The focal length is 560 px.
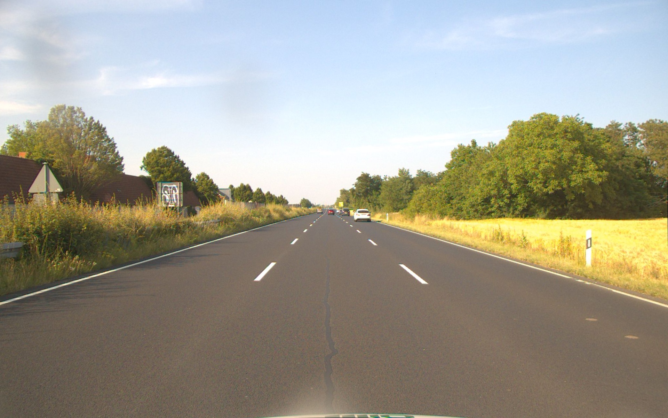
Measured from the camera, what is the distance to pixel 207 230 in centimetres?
2713

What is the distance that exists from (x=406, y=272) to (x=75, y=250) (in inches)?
318

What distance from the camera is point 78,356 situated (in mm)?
5714

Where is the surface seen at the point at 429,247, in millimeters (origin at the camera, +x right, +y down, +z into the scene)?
(3520, 1564, 21936)

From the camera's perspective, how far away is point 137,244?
1710cm

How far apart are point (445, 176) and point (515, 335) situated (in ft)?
244

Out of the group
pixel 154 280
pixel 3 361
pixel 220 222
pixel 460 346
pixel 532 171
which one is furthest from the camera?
pixel 532 171

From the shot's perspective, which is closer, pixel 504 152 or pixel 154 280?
pixel 154 280

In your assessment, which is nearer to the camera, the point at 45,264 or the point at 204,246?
the point at 45,264

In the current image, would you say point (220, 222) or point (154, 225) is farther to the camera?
point (220, 222)

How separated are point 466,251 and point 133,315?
46.9 ft

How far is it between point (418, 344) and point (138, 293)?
552cm

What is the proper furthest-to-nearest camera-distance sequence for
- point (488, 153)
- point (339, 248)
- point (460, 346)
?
point (488, 153) → point (339, 248) → point (460, 346)

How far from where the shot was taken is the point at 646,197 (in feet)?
224

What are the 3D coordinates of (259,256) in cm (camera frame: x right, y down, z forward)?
(-246, 149, 1718)

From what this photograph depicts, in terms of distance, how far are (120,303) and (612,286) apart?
927 centimetres

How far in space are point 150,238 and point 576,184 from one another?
151 ft

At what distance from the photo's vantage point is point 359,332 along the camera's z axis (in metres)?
6.88

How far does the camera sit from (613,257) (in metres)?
18.2

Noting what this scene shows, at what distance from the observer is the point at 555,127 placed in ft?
184

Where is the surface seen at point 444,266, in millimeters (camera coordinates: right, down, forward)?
(2767, 1544, 14822)

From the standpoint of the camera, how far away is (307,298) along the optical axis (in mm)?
9337

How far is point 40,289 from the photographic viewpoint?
9950 millimetres
